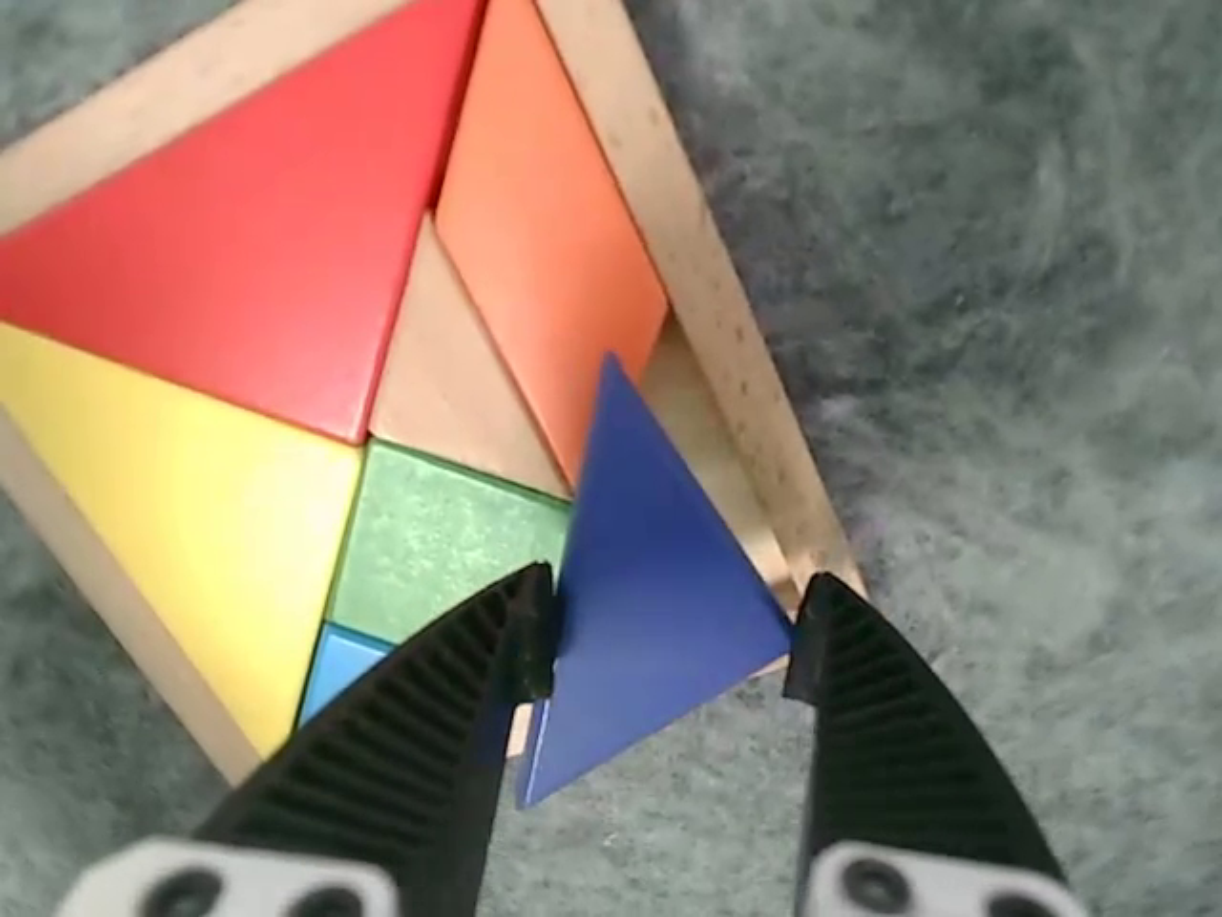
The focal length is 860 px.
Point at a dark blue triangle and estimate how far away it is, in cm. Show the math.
Position in the image: (673, 616)
Edges: (558, 579), (788, 626)
Apparent size = sqrt((788 - 558)^2 + (626 - 579)^2) = 235 px
True size: about 3.2 cm
Depth = focal length * true size / apparent size = 860 * 3.2 / 235 = 11.7 cm
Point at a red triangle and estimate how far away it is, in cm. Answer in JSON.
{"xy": [235, 266], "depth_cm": 12.5}
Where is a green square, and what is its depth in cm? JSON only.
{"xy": [440, 530], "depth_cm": 13.6}
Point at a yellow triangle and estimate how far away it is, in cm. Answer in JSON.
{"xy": [218, 505], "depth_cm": 14.0}
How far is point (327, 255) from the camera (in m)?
0.12
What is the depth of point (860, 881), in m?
0.07
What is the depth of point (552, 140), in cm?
11.4
